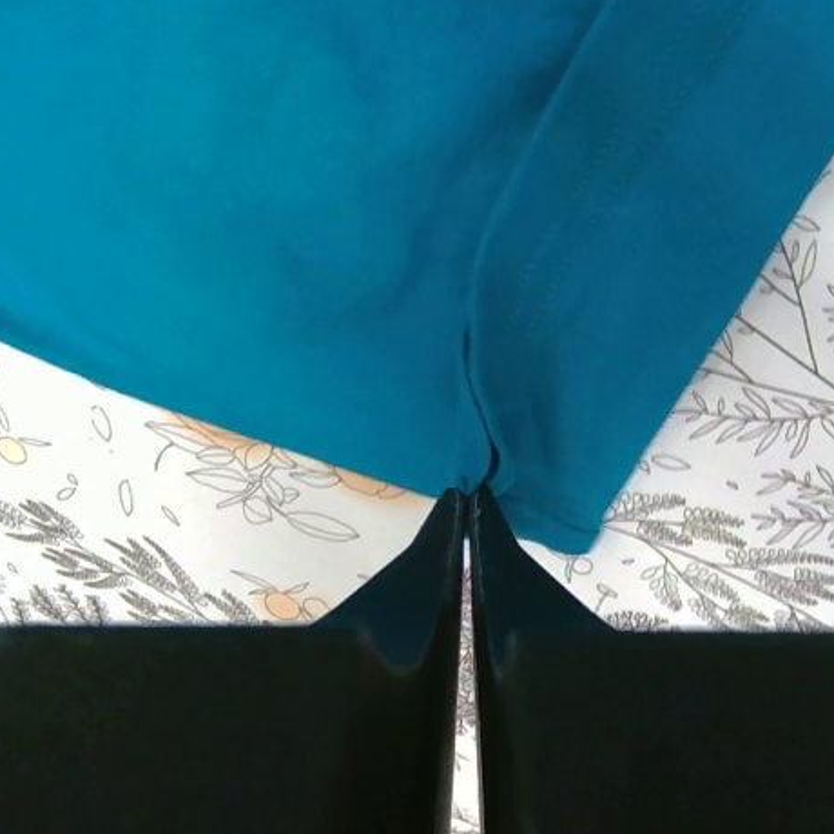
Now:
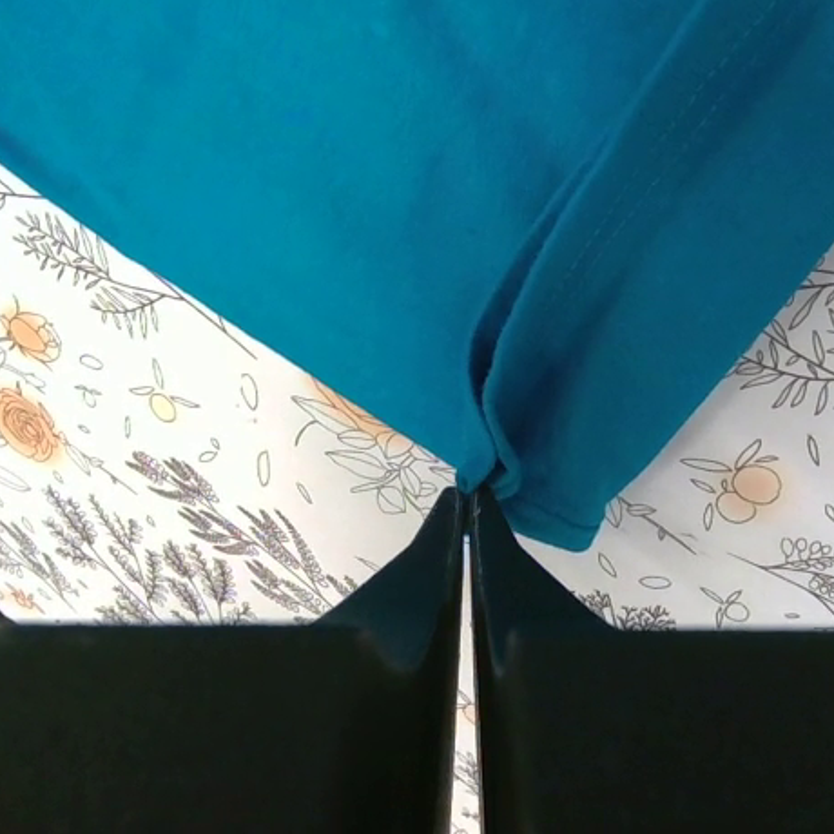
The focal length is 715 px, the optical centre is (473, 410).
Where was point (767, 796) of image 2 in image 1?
on the gripper
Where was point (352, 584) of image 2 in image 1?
[235, 597]
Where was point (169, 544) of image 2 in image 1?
[36, 589]
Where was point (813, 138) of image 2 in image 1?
[577, 147]
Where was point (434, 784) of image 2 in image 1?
on the gripper
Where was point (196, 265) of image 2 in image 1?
[29, 304]
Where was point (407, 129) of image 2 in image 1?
[222, 159]
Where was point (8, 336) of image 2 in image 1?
out of view
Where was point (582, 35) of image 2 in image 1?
[371, 67]
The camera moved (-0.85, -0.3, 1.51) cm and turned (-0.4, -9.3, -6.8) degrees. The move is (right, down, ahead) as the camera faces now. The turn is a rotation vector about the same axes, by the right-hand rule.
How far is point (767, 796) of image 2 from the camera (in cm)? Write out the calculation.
Match in image 1: it moves with the camera, so can't triangulate
Depth ≈ 2.9 cm
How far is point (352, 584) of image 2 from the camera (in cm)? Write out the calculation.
Match in image 1: (235, 597)
Lens distortion: small
With the camera's turn undone = (235, 597) rotated by (0.4, 9.3, 6.8) degrees = (339, 563)
Disparity in y = 563 - 584 = -21 px
Pixels from centre = 563 - 410 = 153 px
Depth = (focal length * move down - pixels from centre * move ahead) / disparity = (715 * (-0.3) - 153 * 1.51) / (-21) = (-214.5 - 231.03) / (-21) = -445.53 / (-21) = 21.2 cm
